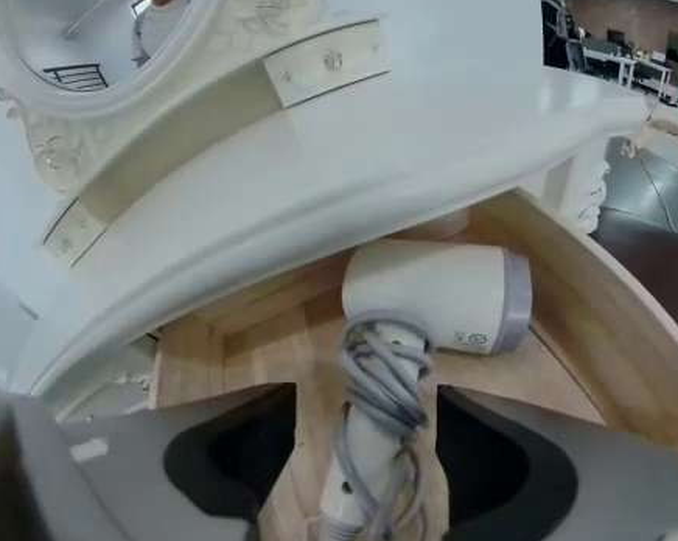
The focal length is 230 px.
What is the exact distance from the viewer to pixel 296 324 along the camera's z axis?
0.236m

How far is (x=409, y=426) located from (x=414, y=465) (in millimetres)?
49

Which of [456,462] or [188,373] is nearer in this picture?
[456,462]

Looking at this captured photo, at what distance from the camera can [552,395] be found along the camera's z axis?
0.113m

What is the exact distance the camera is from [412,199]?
10.7cm

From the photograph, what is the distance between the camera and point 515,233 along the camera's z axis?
5.95 inches

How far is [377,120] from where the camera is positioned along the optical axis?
171 mm

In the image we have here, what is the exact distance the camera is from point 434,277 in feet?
0.433

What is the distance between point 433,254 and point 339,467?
0.438 feet

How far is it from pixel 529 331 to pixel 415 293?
11.0 centimetres

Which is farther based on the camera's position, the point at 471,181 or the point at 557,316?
the point at 557,316

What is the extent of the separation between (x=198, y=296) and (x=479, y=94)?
0.883 feet

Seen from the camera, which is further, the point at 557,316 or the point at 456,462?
the point at 557,316

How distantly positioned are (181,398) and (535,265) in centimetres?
29.3

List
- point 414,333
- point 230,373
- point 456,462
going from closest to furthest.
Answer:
point 456,462
point 414,333
point 230,373

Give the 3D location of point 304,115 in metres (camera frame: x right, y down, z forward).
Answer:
(-0.045, -0.184, 0.253)

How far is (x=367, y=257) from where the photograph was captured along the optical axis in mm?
158

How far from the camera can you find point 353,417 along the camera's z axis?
0.108 metres

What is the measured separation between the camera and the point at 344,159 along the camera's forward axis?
0.468 feet

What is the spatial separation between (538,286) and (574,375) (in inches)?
2.88

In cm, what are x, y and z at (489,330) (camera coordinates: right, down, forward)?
(8.7, 3.5, 11.8)

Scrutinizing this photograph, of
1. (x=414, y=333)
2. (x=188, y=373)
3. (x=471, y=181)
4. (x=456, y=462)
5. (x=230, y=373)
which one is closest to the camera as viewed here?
(x=456, y=462)

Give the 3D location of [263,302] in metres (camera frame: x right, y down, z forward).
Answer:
(-0.077, 0.032, 0.236)
